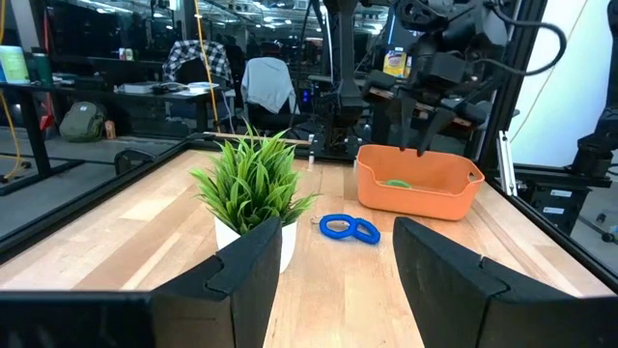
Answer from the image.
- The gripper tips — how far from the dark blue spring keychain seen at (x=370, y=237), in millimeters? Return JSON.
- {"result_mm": 349}
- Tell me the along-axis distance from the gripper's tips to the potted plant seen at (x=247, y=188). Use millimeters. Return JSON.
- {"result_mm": 175}
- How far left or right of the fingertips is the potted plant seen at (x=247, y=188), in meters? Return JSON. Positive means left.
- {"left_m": 0.070}
